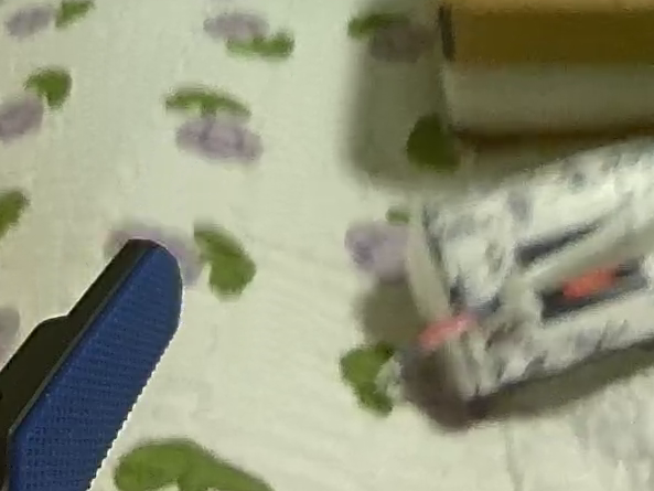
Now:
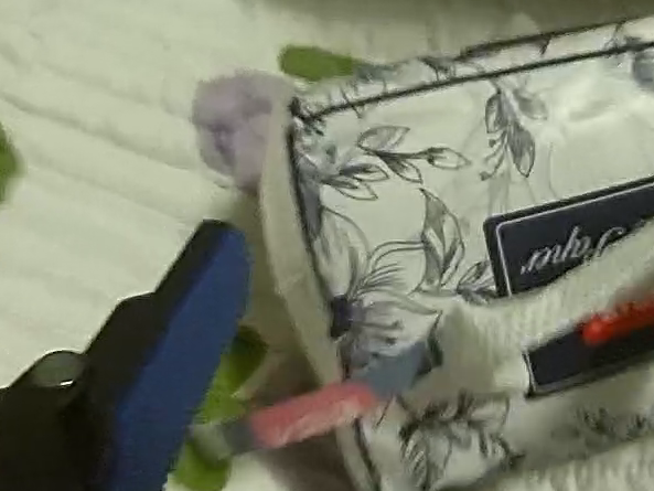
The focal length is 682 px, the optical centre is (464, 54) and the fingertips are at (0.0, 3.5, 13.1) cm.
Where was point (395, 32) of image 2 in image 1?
[448, 197]
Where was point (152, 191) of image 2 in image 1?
[330, 281]
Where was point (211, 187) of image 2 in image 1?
[361, 279]
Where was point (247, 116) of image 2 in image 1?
[376, 243]
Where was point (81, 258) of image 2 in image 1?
[300, 310]
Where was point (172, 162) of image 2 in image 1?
[338, 267]
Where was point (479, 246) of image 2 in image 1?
[511, 258]
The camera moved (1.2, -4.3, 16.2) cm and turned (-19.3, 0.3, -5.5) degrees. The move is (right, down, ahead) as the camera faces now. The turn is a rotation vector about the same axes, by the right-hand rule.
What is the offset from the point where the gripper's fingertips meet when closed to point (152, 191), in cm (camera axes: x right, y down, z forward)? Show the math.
Same point in image 1: (330, 281)
Lens distortion: too large to triangulate
Depth by eye ≈ 16.4 cm
Right of the camera ≈ -8.2 cm
Down from the camera ≈ 3.6 cm
From the fingertips = (right, down, depth) - fingertips = (-8.2, 3.6, 16.4) - (0.0, 3.5, 13.1) = (-8.2, 0.1, 3.3) cm
Would closing now pinch that exact spot? no
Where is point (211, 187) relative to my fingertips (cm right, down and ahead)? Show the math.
Same point in image 1: (361, 279)
Lens distortion: significant, but it mostly cancels in the depth
Corrected for the turn = (361, 279) rotated by (19.3, -0.3, 5.5) degrees = (353, 32)
Shift in y = 32 - 187 = -155 px
Pixels from centre = 32 - 54 = -22 px
Depth = (focal length * move down - pixels from centre * move ahead) / shift = (682 * (-4.3) - (-22) * 16.2) / (-155) = (-2932.6 - (-356.4)) / (-155) = -2576.2 / (-155) = 16.6 cm
Right of the camera ≈ -6.6 cm
Down from the camera ≈ 3.4 cm
From the fingertips = (right, down, depth) - fingertips = (-6.6, 3.4, 16.6) - (0.0, 3.5, 13.1) = (-6.6, -0.1, 3.5) cm
Would closing now pinch that exact spot? no
